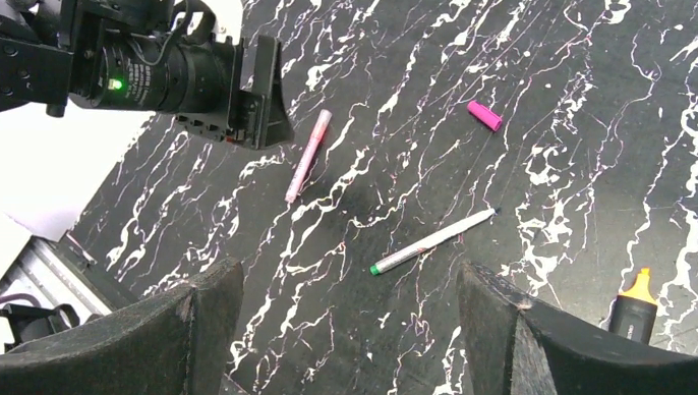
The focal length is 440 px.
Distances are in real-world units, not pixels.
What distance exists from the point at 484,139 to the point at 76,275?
1.852 ft

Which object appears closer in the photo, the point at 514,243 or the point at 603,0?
the point at 514,243

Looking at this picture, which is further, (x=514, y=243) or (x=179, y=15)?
(x=514, y=243)

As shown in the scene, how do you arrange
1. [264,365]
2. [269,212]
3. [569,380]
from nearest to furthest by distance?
[569,380] < [264,365] < [269,212]

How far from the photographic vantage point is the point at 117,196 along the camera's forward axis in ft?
2.132

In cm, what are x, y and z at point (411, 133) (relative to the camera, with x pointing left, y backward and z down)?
(-6.9, -48.0, -6.9)

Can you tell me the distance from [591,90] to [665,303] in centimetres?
20.8

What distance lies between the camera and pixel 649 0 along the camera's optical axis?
1.406 feet

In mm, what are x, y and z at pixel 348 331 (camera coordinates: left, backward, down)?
(0, -416, 128)

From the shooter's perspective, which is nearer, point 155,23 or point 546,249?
point 155,23

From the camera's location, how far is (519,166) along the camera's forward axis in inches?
16.30

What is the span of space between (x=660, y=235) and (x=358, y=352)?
0.900 feet

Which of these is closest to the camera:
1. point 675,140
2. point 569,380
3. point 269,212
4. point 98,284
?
point 569,380

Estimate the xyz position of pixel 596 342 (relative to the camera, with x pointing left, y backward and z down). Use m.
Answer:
(-0.042, -0.072, 0.025)

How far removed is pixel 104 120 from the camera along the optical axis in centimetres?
69.9

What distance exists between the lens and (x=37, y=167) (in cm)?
65.1

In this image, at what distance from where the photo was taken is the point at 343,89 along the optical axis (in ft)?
1.807

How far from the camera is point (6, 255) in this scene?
0.663 m

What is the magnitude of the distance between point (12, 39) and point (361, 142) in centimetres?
31.9

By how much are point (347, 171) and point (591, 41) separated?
28.4 cm

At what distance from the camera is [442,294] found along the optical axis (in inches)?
15.47

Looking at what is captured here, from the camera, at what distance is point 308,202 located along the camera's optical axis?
0.501 meters

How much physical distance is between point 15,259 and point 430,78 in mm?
668
